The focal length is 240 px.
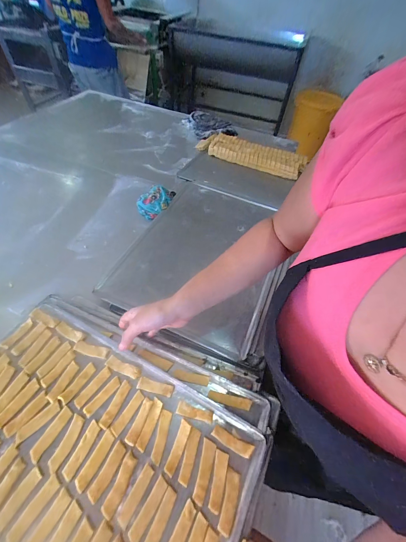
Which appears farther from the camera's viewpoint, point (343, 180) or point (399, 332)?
point (343, 180)

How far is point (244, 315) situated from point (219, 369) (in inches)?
4.41

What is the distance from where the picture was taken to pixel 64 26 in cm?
149.3

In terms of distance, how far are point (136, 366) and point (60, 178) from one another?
0.63m

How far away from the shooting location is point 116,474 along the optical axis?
0.31 m

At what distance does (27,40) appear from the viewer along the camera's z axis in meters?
1.81

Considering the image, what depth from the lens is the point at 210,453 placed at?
1.070 ft

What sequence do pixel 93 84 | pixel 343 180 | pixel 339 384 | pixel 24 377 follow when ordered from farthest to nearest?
pixel 93 84
pixel 24 377
pixel 339 384
pixel 343 180

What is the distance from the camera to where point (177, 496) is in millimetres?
299

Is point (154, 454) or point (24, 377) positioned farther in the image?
point (24, 377)

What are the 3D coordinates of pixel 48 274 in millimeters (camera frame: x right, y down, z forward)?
(-343, 8, 525)

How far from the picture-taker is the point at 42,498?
0.963 feet

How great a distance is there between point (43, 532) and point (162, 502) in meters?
0.14

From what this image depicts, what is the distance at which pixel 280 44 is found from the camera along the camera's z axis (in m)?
2.07

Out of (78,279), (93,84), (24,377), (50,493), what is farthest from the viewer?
(93,84)

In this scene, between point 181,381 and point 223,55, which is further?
point 223,55

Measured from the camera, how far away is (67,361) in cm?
39.3

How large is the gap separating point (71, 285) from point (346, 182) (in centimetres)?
52.8

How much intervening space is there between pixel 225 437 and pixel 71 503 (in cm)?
20.6

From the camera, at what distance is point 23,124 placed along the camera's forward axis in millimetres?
885

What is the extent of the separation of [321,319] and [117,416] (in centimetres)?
32.1

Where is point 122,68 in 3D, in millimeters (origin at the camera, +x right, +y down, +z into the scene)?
(-660, -1670, 1953)

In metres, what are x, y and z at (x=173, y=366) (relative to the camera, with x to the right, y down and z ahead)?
(-0.050, 0.161, 0.400)
